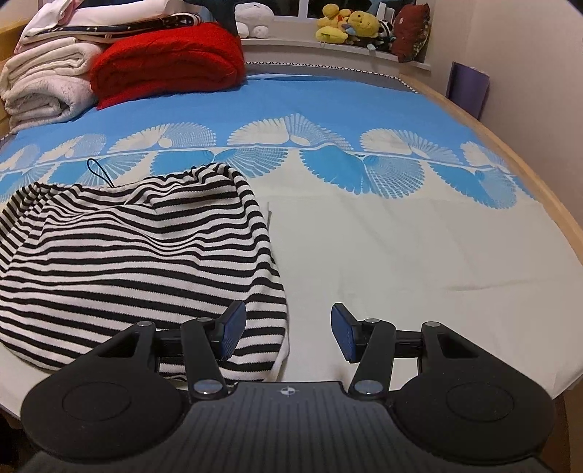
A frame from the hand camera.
Operator: Estimate the camera's range to the spot at x=352, y=250. Answer in cm. Digits only.
Robot: 34.7
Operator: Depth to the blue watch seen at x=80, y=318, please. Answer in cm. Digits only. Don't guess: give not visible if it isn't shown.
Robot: not visible
Operator: What depth would a depth sensor at the camera report for the folded red blanket seen at x=163, y=62? Answer in cm. Digits only. Don't guess: give not visible if it isn't shown.
Robot: 67.8
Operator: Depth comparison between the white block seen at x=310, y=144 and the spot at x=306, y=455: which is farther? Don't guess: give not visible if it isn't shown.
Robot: not visible
